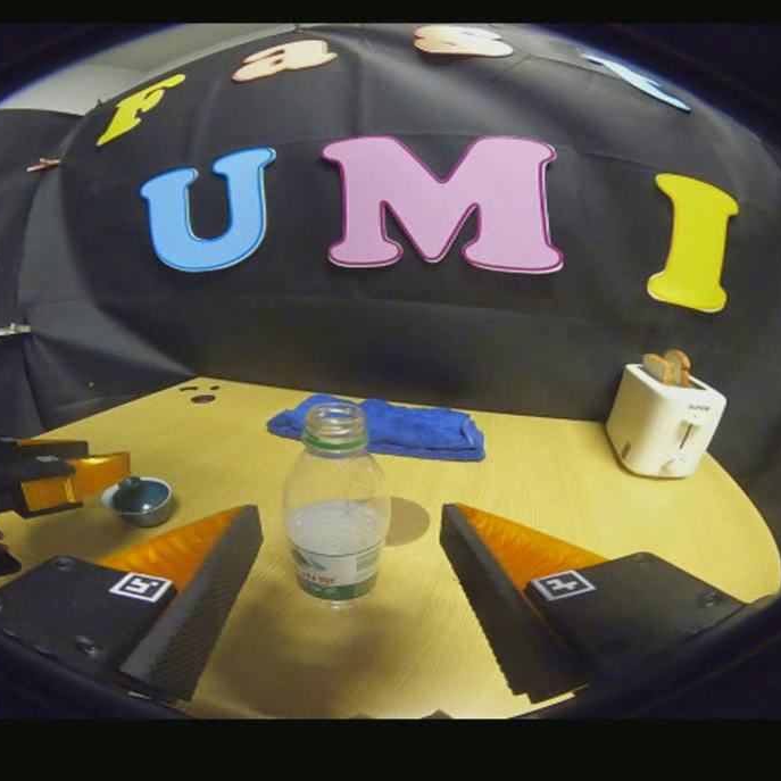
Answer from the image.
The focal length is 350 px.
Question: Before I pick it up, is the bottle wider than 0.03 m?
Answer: yes

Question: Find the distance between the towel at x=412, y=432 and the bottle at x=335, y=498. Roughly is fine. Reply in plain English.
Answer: The actual distance between the towel at x=412, y=432 and the bottle at x=335, y=498 is close to 0.39 m.

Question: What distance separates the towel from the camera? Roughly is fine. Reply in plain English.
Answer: The towel sits 0.56 m from the camera.

